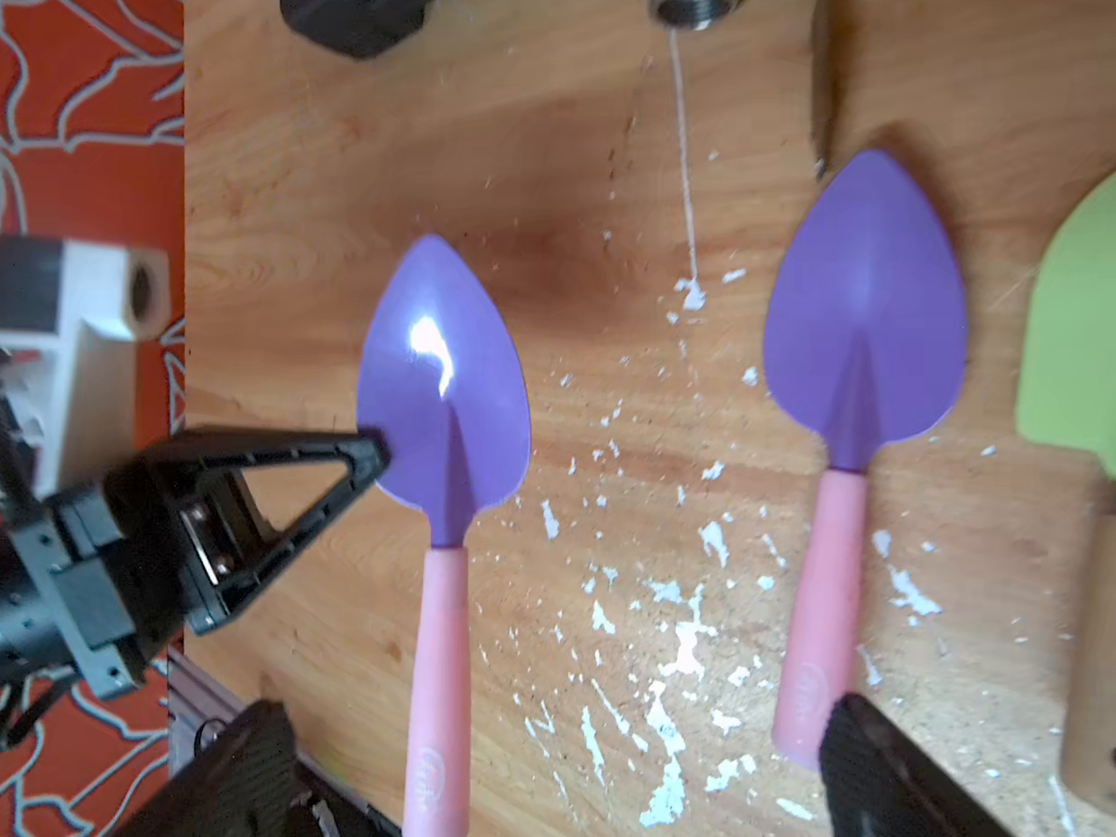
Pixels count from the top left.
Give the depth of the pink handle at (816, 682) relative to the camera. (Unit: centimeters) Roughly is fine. 22 centimeters.
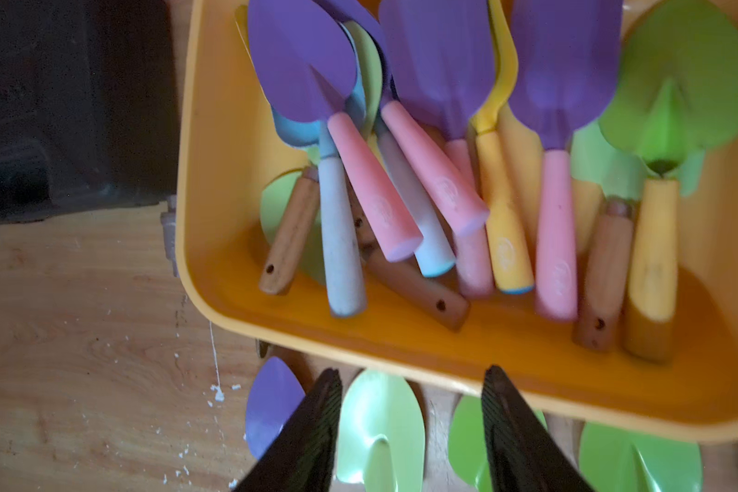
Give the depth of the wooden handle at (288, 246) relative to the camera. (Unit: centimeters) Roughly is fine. 22 centimeters.
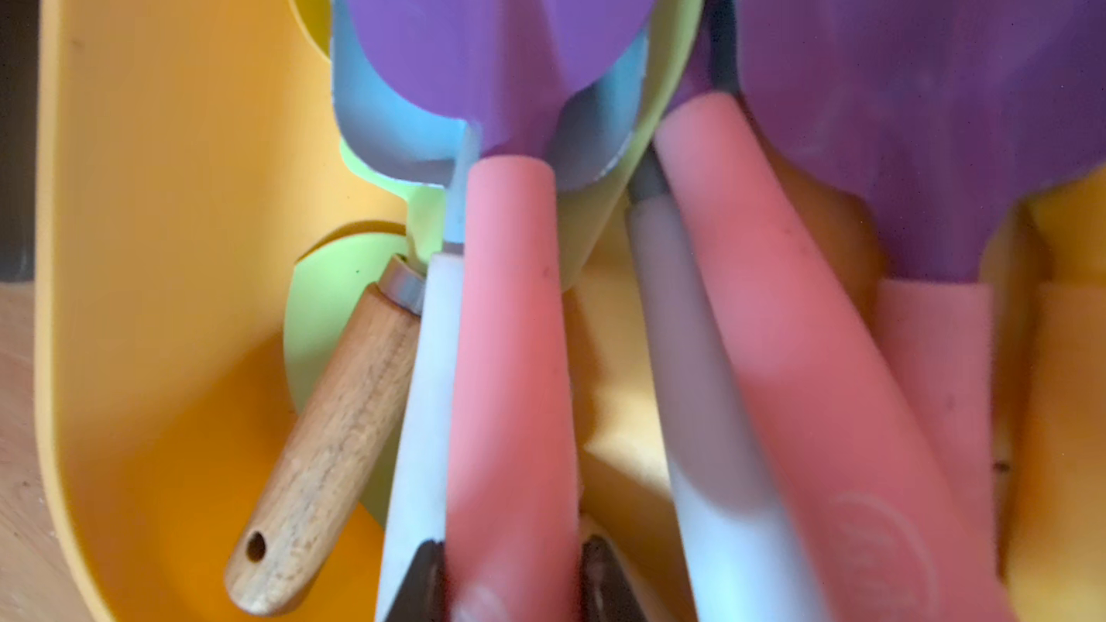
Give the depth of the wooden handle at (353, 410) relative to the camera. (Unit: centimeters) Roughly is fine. 14 centimeters.
